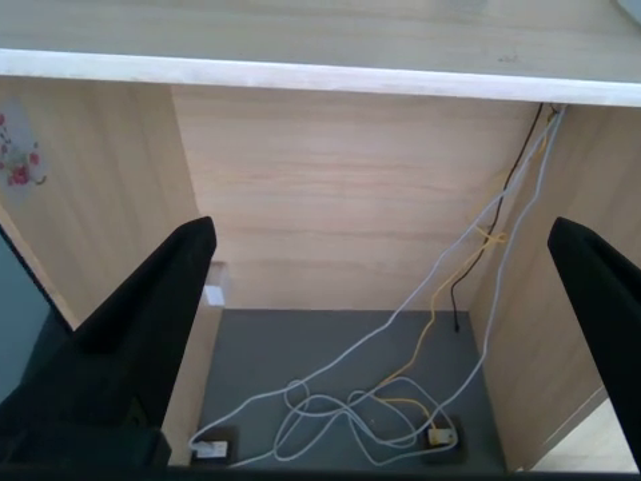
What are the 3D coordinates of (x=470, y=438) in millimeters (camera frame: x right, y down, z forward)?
(372, 490, 1049)

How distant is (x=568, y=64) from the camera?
0.306m

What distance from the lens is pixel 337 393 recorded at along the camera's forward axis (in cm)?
113.0

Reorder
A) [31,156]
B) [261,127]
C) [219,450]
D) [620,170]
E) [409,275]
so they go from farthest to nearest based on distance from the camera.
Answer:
[409,275], [219,450], [261,127], [620,170], [31,156]

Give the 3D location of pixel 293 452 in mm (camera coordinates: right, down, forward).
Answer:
(-63, 504, 1042)

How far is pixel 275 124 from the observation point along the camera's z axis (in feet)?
2.859

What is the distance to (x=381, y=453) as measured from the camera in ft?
3.379

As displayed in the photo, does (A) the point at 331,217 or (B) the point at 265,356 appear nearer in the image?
(A) the point at 331,217

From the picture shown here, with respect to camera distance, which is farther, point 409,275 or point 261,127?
point 409,275

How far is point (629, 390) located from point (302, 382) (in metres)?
1.126

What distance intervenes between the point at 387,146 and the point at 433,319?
58.0 cm

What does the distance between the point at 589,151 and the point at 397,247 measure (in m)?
0.499

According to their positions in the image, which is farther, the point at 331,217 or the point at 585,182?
the point at 331,217

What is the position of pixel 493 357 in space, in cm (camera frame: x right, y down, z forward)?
(44.5, 30.1, 109.1)

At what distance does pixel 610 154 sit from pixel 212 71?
2.157 feet

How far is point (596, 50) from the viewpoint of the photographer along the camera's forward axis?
336 mm

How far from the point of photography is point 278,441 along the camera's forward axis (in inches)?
41.74

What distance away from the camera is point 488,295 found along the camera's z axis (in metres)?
1.125

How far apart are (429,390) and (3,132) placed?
1034 mm

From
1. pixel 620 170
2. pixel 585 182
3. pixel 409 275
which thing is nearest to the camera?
pixel 620 170

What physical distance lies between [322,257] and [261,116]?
40.8 centimetres

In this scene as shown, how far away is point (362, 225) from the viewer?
41.56 inches

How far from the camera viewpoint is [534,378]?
0.891m
